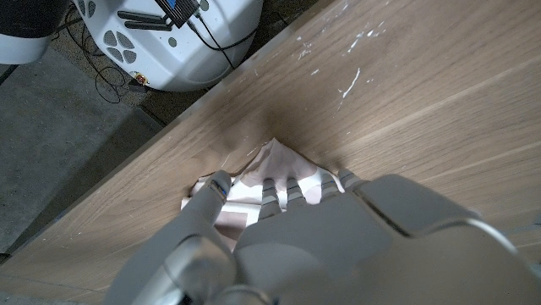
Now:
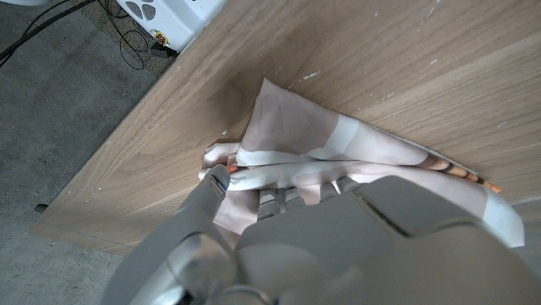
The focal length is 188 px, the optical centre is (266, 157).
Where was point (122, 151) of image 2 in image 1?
[111, 198]
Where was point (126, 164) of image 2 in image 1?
[112, 210]
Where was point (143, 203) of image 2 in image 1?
[125, 244]
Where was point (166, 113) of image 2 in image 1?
[155, 167]
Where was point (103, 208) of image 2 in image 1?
[81, 253]
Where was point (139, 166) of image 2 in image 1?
[126, 210]
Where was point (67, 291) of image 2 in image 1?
out of view
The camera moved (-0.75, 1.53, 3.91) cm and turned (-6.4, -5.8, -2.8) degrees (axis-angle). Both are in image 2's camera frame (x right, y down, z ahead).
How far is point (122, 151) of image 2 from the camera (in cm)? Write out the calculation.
Same point in image 1: (111, 198)
Lens distortion: small
With the camera's turn undone = (111, 198) rotated by (6.4, 5.8, 2.8) degrees = (141, 168)
Disparity in x = 141 − 122 = 19 px
Pixels from centre = 141 − 266 = -125 px
Depth = (focal length × move right − pixels from centre × move ahead) / disparity = (188 × (-0.75) − (-125) × 3.91) / 19 = (-141 − (-488.75)) / 19 = 347.75 / 19 = 18.3 cm
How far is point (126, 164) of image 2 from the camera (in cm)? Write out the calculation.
Same point in image 1: (112, 210)
Lens distortion: small
With the camera's turn undone = (112, 210) rotated by (6.4, 5.8, 2.8) degrees = (143, 179)
Disparity in x = 143 − 126 = 17 px
Pixels from centre = 143 − 266 = -123 px
Depth = (focal length × move right − pixels from centre × move ahead) / disparity = (188 × (-0.75) − (-123) × 3.91) / 17 = (-141 − (-480.93)) / 17 = 339.93 / 17 = 20.0 cm
